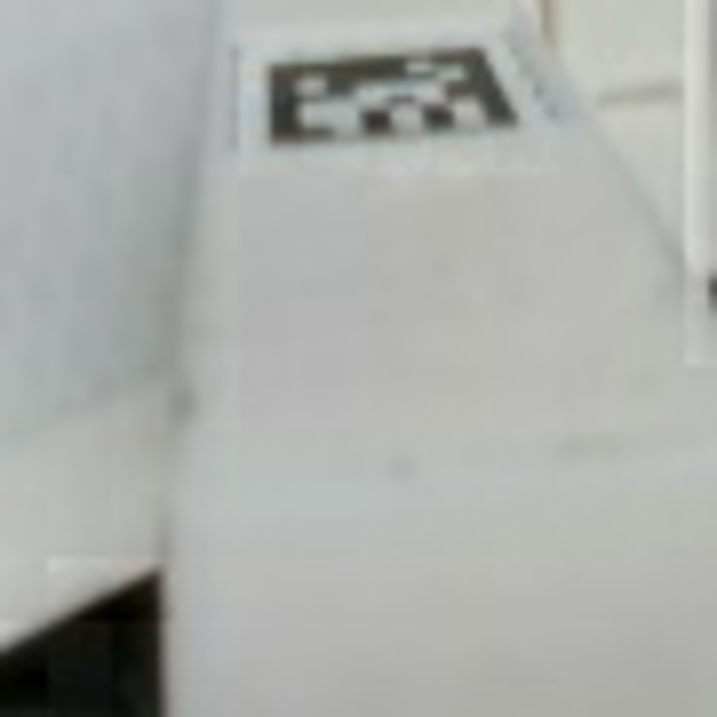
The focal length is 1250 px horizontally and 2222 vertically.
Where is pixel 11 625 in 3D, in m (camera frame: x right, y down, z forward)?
(-0.046, 0.020, 0.170)

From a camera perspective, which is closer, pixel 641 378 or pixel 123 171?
pixel 641 378

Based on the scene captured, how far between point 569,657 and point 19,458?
0.14 m

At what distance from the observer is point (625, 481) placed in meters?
0.07

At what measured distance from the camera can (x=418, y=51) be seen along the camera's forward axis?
0.11 meters

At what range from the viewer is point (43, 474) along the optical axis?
184 mm

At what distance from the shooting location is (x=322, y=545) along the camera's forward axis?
2.60 inches

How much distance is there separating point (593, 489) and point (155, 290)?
133mm

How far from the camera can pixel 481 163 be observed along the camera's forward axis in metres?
0.09

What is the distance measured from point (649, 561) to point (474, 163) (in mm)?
30

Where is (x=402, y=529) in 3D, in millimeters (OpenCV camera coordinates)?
(2, 5, 66)

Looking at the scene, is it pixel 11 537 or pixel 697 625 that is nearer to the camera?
pixel 697 625

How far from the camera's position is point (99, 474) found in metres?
0.18

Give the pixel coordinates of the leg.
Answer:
[474, 402]

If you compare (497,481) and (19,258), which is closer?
(497,481)

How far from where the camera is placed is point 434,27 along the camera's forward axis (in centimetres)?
11.4

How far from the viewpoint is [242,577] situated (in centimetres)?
6.6
